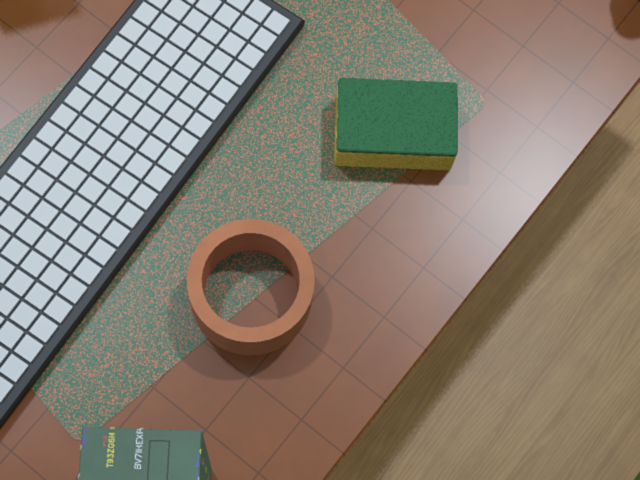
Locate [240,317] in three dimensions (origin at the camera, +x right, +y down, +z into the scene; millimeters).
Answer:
(-64, 62, 1073)

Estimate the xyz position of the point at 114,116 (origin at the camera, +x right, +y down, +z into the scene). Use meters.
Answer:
(-0.170, -0.102, 1.100)

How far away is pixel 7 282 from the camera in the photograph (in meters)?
1.055

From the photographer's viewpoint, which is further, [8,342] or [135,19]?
[135,19]

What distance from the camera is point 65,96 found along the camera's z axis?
1.106m

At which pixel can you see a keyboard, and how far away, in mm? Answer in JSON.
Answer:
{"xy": [118, 161], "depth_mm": 1088}

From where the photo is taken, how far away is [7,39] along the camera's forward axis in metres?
1.135

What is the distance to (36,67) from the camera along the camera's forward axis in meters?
1.129

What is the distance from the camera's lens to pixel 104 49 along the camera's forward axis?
44.10 inches

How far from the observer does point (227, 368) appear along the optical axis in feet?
3.479

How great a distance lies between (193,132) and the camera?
109.9 centimetres

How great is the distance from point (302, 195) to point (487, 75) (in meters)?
0.194

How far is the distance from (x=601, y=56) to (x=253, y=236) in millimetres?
350

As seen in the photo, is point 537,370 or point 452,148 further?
point 537,370

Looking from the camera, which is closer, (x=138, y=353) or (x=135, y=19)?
(x=138, y=353)

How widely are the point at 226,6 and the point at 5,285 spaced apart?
30.0 centimetres

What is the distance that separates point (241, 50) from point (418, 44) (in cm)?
15.3

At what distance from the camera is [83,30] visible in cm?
114.0
